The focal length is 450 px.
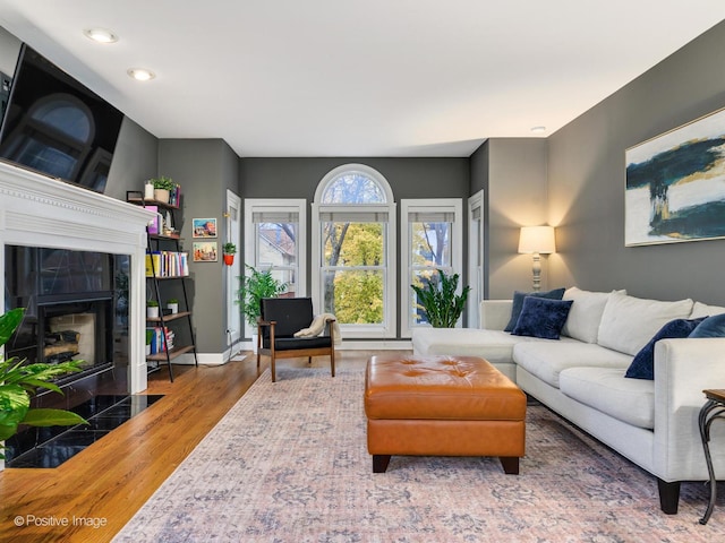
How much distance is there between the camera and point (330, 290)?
613cm

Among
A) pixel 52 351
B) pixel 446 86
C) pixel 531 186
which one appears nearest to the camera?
pixel 52 351

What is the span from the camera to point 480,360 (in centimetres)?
305

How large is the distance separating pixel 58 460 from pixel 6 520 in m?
0.64

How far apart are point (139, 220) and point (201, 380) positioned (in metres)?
1.61

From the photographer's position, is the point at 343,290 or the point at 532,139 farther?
the point at 343,290

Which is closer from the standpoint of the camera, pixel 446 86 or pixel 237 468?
pixel 237 468

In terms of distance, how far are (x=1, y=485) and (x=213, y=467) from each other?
0.98 m

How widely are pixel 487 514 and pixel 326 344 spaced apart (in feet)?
8.76

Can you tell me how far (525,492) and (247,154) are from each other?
16.6 feet

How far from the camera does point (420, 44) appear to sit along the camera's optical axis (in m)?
2.99

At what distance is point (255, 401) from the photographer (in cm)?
365

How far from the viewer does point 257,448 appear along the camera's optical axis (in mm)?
2654

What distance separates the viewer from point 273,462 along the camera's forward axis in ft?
8.07

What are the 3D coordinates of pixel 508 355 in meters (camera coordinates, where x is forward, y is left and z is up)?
(3.64, -1.17, -0.68)

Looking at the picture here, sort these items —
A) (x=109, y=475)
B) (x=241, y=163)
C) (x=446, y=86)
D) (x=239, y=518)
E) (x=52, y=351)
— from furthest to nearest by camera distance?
(x=241, y=163)
(x=446, y=86)
(x=52, y=351)
(x=109, y=475)
(x=239, y=518)

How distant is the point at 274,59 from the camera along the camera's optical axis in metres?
3.20

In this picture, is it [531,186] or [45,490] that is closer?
[45,490]

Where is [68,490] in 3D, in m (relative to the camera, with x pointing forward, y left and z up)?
(2.16, 1.40, -1.04)

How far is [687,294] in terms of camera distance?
3004 millimetres

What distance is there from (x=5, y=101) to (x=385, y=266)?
14.1 feet

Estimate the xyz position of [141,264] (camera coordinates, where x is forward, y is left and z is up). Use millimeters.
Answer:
(4039, 1969, 65)

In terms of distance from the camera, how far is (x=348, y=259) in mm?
6137
